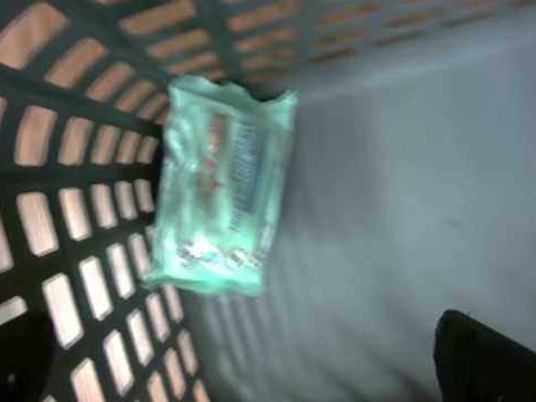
> The green packet: how wide? Measure in cm.
Around 7.2 cm
> How much length does the green packet have? Measure in cm.
Around 12.0 cm
> Along the viewing direction, how far away is the green packet? Measure in cm.
Around 20.0 cm
